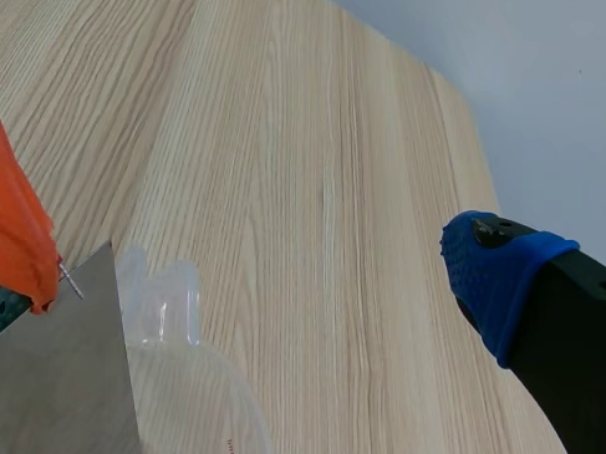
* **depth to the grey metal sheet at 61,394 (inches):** 4.6
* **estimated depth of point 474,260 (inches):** 3.7
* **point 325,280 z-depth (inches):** 13.9
